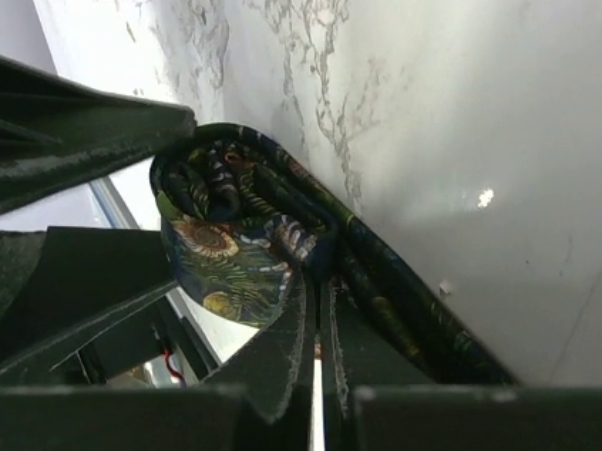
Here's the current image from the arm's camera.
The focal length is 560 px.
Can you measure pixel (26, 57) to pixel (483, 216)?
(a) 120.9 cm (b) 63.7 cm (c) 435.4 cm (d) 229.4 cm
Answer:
(b)
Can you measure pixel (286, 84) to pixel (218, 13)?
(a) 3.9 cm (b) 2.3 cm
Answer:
(a)
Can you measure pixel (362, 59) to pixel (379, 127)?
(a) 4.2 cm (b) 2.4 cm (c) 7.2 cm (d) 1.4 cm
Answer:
(d)
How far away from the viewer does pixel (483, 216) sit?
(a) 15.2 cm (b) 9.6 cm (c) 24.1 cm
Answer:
(b)
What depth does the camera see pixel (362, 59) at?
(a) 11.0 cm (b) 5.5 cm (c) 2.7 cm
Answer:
(a)
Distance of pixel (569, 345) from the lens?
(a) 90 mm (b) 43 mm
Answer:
(a)
